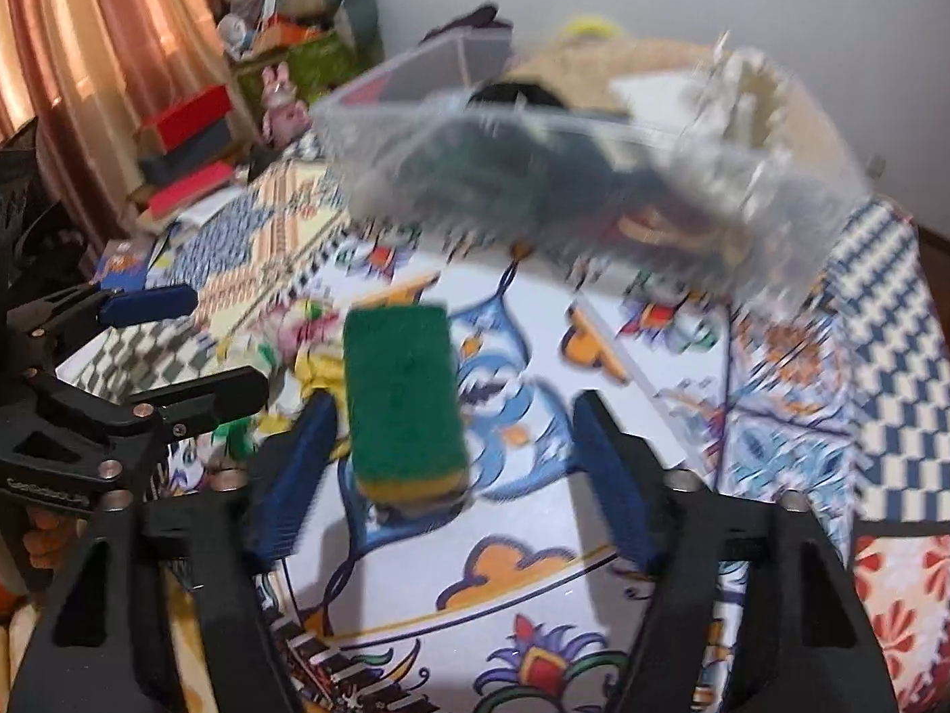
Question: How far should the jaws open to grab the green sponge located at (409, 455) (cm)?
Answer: I'd put it at 3.1 centimetres.

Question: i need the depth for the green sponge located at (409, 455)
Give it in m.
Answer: Roughly 0.107 metres.

